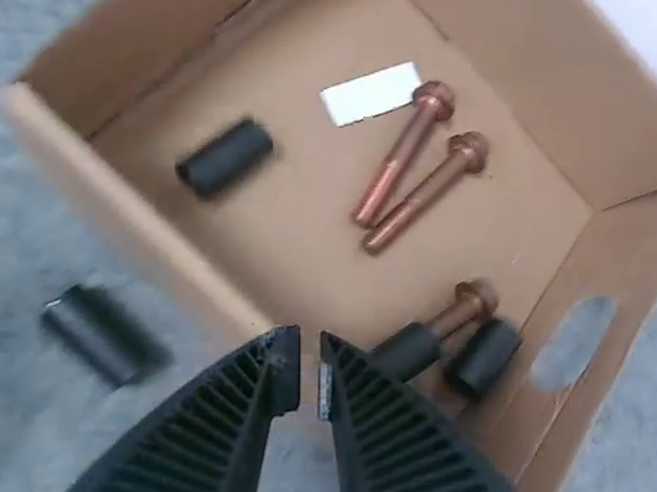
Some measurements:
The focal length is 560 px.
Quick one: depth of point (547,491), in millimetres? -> 174 millimetres
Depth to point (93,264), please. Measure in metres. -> 0.20 metres
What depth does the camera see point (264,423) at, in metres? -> 0.11 metres
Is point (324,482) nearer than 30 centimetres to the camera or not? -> Yes
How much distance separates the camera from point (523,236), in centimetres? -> 27 centimetres
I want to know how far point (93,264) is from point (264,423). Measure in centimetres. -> 12 centimetres
